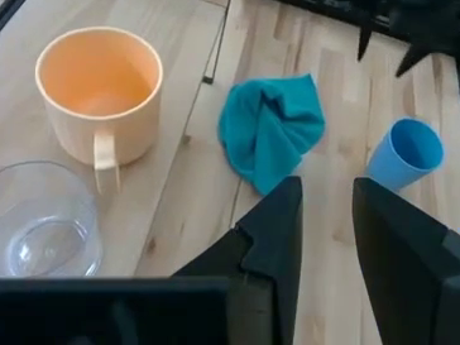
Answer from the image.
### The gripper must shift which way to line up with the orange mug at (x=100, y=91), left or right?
It's left for the orange mug at (x=100, y=91).

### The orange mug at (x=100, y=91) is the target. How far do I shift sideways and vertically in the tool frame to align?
Move the gripper 187 millimeters to the left and 46 millimeters down.

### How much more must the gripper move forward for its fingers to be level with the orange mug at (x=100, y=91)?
265 millimeters in the pointing direction.

